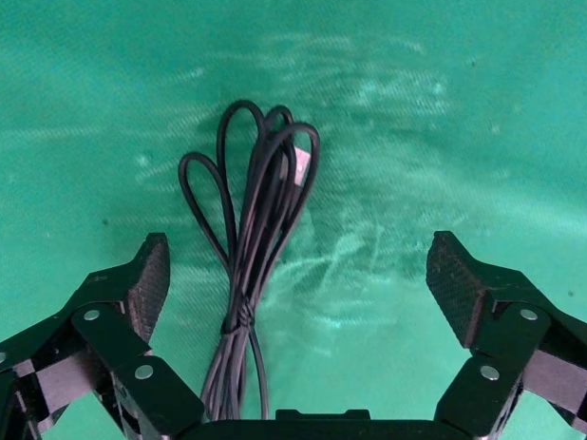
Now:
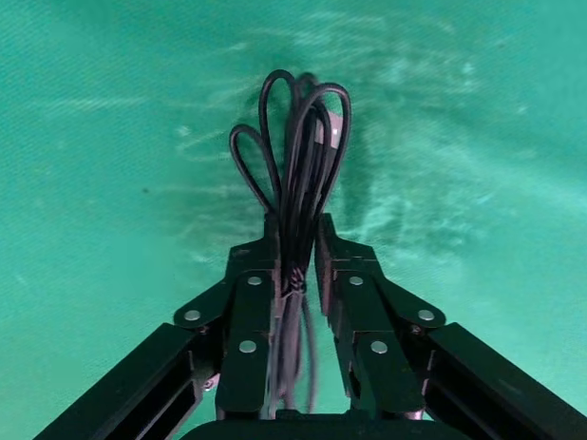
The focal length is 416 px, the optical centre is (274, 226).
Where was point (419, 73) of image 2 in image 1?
[388, 95]
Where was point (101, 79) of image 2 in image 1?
[52, 109]
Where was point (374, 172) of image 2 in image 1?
[344, 198]
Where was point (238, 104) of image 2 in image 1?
[199, 132]
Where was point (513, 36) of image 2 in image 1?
[485, 54]
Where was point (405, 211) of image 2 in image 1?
[376, 236]
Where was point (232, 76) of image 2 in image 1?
[191, 102]
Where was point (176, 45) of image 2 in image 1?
[130, 71]
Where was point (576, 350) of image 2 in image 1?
hidden
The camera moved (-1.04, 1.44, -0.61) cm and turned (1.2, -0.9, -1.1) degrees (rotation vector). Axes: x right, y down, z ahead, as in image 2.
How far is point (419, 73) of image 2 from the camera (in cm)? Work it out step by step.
Same point in image 1: (388, 95)
Lens distortion: small
With the camera's turn undone = (388, 95) rotated by (-1.2, 0.9, 1.1) degrees = (397, 106)
Shift in y = 106 - 73 = 33 px
Pixels from centre = 106 - 226 = -120 px
Depth = (focal length * move down - pixels from centre * move ahead) / shift = (416 * 1.44 - (-120) * (-0.61)) / 33 = (599.04 - 73.2) / 33 = 525.84 / 33 = 15.9 cm
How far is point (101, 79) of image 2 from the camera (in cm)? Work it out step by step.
Same point in image 1: (52, 109)
Lens distortion: small
With the camera's turn undone = (52, 109) rotated by (-1.2, 0.9, 1.1) degrees = (64, 115)
Shift in x = 64 - 101 = -37 px
Pixels from centre = 64 - 274 = -210 px
Depth = (focal length * move right - pixels from centre * move ahead) / shift = (416 * (-1.04) - (-210) * (-0.61)) / (-37) = (-432.64 - 128.1) / (-37) = -560.74 / (-37) = 15.2 cm
